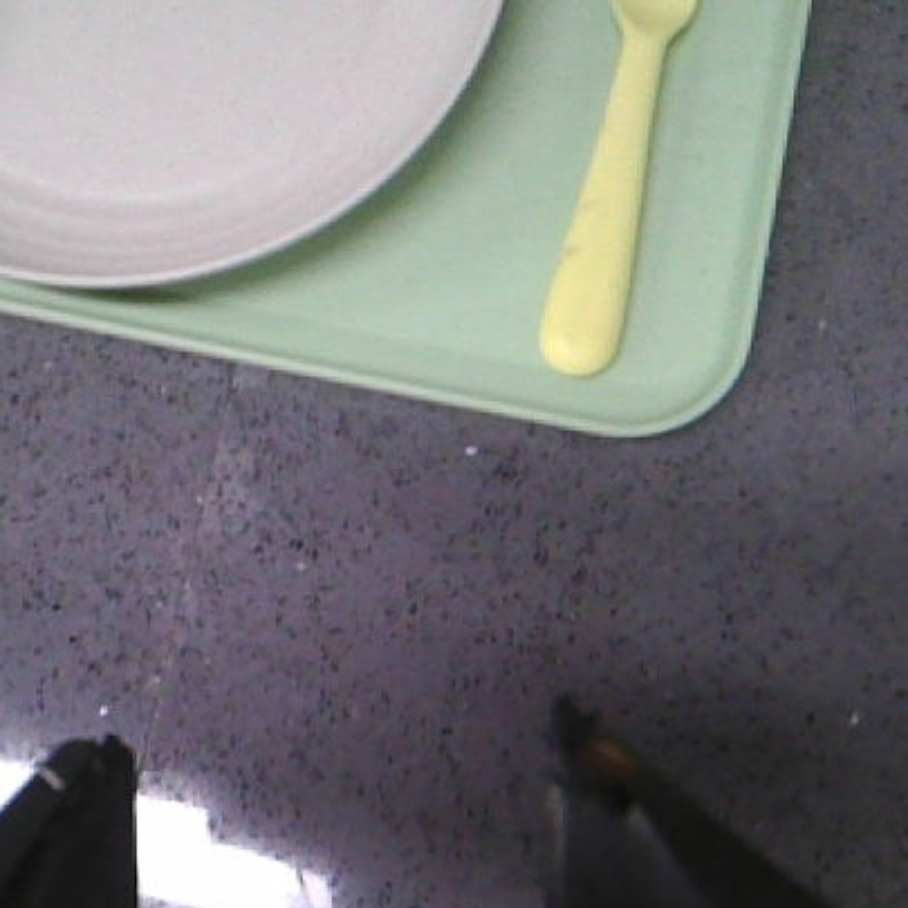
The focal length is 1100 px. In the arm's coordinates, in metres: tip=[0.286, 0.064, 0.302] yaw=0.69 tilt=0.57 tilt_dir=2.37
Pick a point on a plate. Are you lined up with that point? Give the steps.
Plate: at (119, 144)
Where the gripper would land: (385, 774)
Offset right in the picture ≈ -0.075 m
Offset up in the picture ≈ 0.187 m
Picture right, in the arm's axes = (cos(yaw), sin(yaw)) = (cos(0.69), sin(0.69)) = (0.771, 0.637)
Picture up, in the arm's axes = (-sin(yaw), cos(yaw)) = (-0.637, 0.771)
Move = offset right * picture right + offset up * picture up = -0.075 * (0.771, 0.637) + 0.187 * (-0.637, 0.771) = (-0.177, 0.096) m
New position = tip + move = (0.286, 0.064) + (-0.177, 0.096) = (0.109, 0.160) m
Length of the move = sqrt((-0.177)^2 + 0.096^2) = 0.201 m
Lined up (within 0.02 m)? 0.201 >= 0.02, so no
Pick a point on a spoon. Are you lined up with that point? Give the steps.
Spoon: at (586, 303)
Where the gripper would land: (385, 774)
Offset right in the picture ≈ 0.060 m
Offset up in the picture ≈ 0.128 m
Picture right, in the arm's axes = (cos(yaw), sin(yaw)) = (cos(0.69), sin(0.69)) = (0.771, 0.637)
Picture up, in the arm's axes = (-sin(yaw), cos(yaw)) = (-0.637, 0.771)
Move = offset right * picture right + offset up * picture up = 0.060 * (0.771, 0.637) + 0.128 * (-0.637, 0.771) = (-0.035, 0.137) m
New position = tip + move = (0.286, 0.064) + (-0.035, 0.137) = (0.251, 0.201) m
Length of the move = sqrt((-0.035)^2 + 0.137^2) = 0.141 m
Lined up (within 0.02 m)? 0.141 >= 0.02, so no
